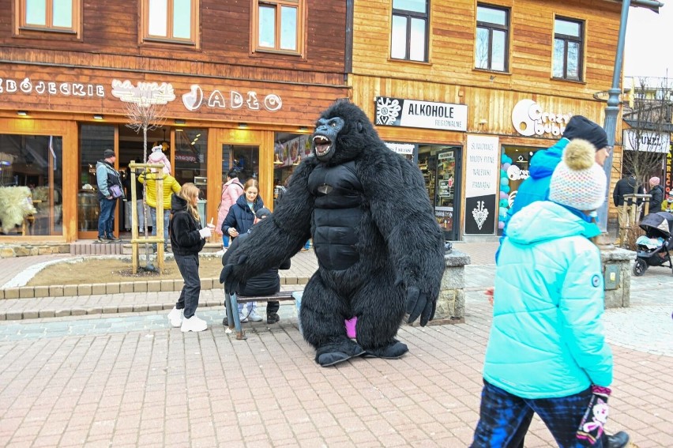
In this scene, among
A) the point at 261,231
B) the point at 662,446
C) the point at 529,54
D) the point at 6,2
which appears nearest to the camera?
the point at 662,446

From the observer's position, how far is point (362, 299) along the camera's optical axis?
4.77 meters

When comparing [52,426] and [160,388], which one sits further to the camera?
[160,388]

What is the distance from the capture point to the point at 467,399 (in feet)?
13.1

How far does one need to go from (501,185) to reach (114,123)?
10.2 meters

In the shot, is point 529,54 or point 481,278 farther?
point 529,54

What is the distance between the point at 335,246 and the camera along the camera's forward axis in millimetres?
4750

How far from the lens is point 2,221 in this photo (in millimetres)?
12180

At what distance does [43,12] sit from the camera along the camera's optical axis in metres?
12.2

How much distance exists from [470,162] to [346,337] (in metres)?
11.1

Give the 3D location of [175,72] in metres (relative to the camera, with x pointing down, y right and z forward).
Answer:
(-3.54, -3.75, 12.70)

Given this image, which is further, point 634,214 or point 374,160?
point 634,214

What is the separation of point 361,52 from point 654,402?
1178 centimetres

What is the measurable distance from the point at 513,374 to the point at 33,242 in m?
12.3

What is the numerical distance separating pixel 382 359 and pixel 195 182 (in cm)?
946

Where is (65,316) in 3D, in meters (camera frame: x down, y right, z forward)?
(1.19, -3.47, 6.99)

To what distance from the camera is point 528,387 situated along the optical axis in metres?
2.25

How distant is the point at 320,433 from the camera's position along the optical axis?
3457mm

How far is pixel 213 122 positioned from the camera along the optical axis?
1306 cm

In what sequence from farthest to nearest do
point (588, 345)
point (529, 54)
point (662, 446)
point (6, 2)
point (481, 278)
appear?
1. point (529, 54)
2. point (6, 2)
3. point (481, 278)
4. point (662, 446)
5. point (588, 345)

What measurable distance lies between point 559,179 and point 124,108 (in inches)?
466

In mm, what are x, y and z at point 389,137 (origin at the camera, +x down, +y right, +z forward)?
(-2316, 1400, 14508)

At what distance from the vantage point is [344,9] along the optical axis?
13.9 m
